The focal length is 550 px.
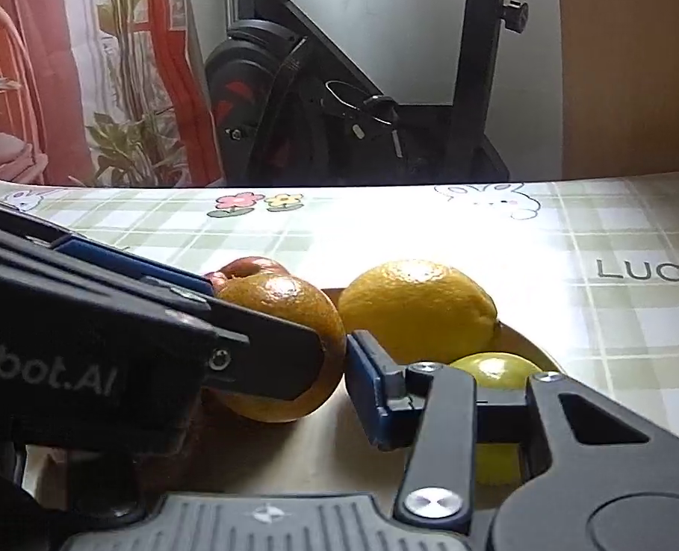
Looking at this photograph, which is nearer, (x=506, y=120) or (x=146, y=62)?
(x=146, y=62)

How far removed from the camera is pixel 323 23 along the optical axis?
4.498ft

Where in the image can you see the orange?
(284, 310)

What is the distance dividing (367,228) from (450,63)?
99.4cm

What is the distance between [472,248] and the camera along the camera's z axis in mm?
342

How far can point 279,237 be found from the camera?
0.387 meters

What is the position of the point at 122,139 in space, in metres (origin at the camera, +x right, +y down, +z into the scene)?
(-0.414, -0.257, 0.992)

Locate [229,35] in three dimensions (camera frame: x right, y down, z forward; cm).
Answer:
(-25.2, -56.6, 121.4)

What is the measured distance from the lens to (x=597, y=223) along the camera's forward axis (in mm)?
349

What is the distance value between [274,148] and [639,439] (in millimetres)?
1273

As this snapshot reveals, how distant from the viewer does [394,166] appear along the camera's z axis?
1059mm

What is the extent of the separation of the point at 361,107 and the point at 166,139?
49.1cm

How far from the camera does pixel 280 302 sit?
0.148 metres

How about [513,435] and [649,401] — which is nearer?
[513,435]

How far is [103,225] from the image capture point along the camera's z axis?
1.438ft

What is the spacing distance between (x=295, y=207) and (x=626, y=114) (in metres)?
0.336

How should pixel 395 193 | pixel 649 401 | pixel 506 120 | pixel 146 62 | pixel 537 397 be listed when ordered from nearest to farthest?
pixel 537 397 < pixel 649 401 < pixel 395 193 < pixel 146 62 < pixel 506 120

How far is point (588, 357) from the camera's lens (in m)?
0.240
